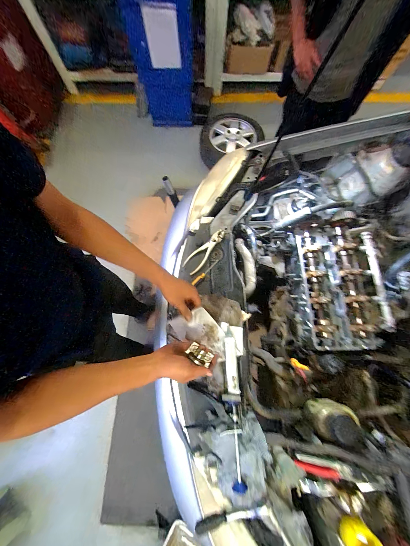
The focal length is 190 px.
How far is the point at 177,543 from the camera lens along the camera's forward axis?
3.651 feet

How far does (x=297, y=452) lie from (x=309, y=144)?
3.427 feet

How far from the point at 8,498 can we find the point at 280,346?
1835 millimetres

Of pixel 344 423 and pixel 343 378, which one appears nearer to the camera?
pixel 344 423

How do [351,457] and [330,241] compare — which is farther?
[330,241]

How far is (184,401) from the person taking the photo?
60.6cm

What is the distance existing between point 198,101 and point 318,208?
194.1cm

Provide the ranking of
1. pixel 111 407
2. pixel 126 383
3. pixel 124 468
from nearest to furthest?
pixel 126 383 → pixel 124 468 → pixel 111 407

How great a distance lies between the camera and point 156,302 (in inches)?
56.70

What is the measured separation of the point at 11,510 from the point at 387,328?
6.979 ft

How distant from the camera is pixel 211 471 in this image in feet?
1.77

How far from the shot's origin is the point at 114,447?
1.47 metres

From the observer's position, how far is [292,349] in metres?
0.80

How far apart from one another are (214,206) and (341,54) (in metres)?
0.73

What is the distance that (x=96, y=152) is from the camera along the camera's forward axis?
161.7 centimetres

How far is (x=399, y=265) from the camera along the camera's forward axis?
1.881 ft

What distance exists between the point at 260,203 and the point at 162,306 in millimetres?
961

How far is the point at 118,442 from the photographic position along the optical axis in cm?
148.8

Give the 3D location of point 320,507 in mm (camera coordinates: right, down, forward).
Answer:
(289, 586, 480)

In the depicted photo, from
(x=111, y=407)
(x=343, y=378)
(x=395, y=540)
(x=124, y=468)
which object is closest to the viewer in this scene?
(x=395, y=540)

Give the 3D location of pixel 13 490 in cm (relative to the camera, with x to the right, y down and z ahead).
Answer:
(-116.8, 132.9, 117.5)

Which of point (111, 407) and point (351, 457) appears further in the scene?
point (111, 407)

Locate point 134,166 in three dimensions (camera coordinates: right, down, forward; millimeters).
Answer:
(-644, -975, 1755)
